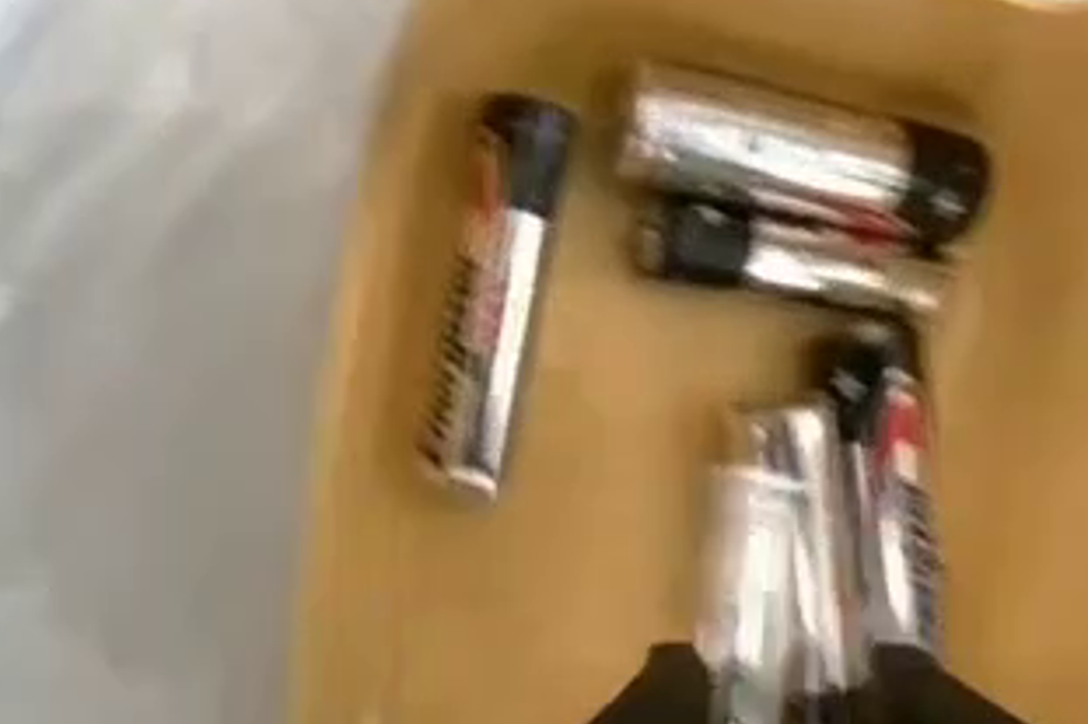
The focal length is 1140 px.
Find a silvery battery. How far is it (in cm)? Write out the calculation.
Location: (523, 131)
Opposite edges: (456, 489), (531, 101)
Size in pixels = sqrt((531 - 456)^2 + (489 - 101)^2) = 395 px
Physical size ≈ 4.5 cm
Distance = focal length * physical size / size in pixels = 1140 * 4.5 / 395 = 13.0 cm
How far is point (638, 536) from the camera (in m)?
0.152
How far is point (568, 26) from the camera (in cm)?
12.3
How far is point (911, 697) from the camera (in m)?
0.090
